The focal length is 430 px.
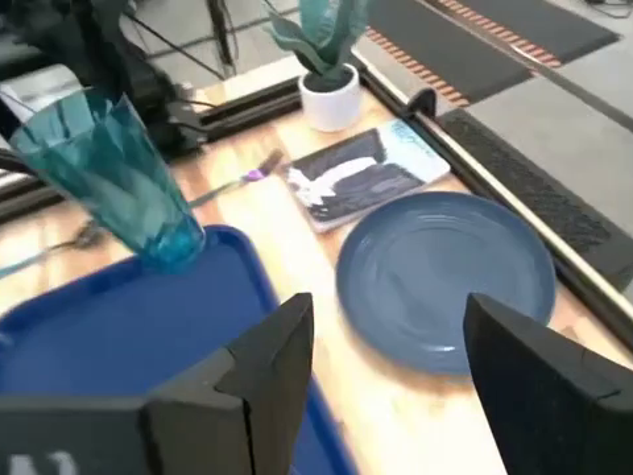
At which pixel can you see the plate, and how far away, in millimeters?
(446, 279), 518 millimeters

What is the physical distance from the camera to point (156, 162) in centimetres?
38.0

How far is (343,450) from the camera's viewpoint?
1.320ft

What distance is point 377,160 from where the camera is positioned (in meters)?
0.661

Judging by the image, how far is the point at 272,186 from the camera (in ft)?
2.213

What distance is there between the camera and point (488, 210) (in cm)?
54.4

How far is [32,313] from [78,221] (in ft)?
0.610

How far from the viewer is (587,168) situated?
5.971 ft

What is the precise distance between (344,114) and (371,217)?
23.8 cm

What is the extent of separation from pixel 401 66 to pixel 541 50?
844 millimetres

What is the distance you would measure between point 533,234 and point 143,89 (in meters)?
0.571

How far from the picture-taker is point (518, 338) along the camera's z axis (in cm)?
7.5

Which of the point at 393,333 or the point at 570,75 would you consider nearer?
the point at 393,333

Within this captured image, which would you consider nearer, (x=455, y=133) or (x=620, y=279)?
(x=620, y=279)

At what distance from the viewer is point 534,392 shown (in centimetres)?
6.8

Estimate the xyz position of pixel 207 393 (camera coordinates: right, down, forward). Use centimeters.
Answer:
(-1.5, 2.2, 6.2)

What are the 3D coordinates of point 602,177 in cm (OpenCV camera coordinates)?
(124.2, -26.2, 177.2)

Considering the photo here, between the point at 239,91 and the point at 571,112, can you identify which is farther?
the point at 571,112
